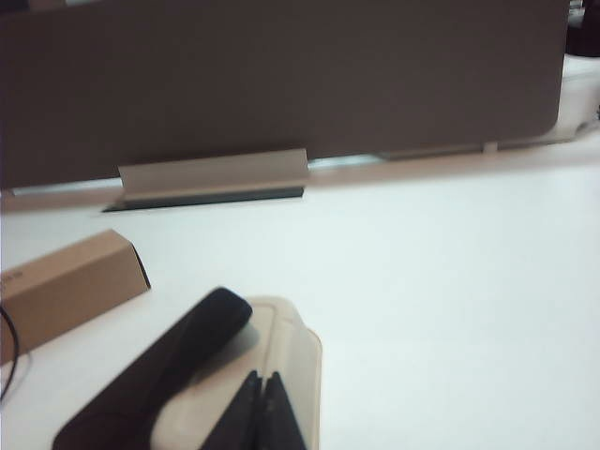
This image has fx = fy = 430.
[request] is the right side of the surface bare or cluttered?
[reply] mostly bare
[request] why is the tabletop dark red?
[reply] it isn't dark red, the tabletop is white.
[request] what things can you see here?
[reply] a brown box, a long black object, a beige rounded item, a big dark panel and a thin cord
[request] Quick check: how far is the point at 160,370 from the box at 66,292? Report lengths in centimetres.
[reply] 21.0 cm.
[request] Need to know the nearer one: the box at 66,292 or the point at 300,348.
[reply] The point at 300,348.
